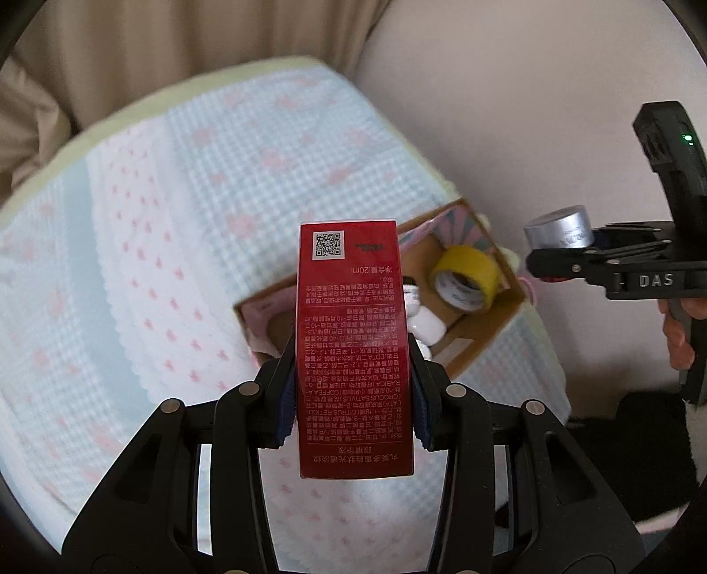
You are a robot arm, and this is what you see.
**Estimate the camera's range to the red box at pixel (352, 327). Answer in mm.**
Looks like 95 mm.

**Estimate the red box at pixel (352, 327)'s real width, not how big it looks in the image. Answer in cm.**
I'd estimate 4 cm.

